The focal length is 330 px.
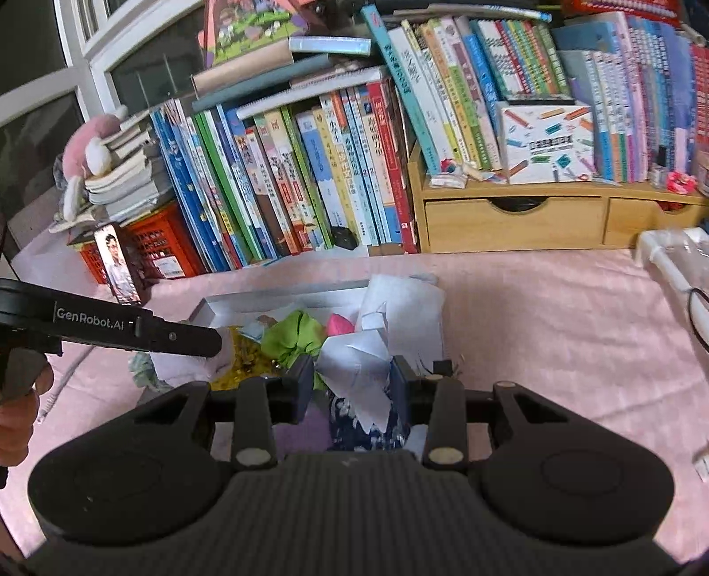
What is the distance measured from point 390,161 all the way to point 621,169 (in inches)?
12.17

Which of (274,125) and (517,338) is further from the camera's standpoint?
(274,125)

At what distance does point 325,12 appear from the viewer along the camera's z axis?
34.4cm

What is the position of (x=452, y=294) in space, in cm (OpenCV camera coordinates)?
(11.4, 1.4, 35.8)

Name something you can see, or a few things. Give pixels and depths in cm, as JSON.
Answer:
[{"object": "wooden drawer organiser", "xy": [514, 222], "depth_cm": 36.4}]

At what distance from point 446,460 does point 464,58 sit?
43.0cm

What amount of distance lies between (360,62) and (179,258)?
0.42 m

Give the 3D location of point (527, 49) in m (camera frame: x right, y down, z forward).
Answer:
(0.223, -0.292, 0.293)

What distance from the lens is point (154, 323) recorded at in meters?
0.14

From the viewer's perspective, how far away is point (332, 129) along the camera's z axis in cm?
40.1

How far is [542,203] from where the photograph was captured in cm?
34.5

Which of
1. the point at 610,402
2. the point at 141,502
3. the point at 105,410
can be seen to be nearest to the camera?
the point at 141,502

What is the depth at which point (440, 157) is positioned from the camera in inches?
16.10

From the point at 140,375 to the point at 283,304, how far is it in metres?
0.19

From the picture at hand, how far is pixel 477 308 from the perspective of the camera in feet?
1.09

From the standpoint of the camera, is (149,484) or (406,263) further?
(406,263)

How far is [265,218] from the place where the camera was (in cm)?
50.0

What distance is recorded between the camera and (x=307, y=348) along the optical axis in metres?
0.29
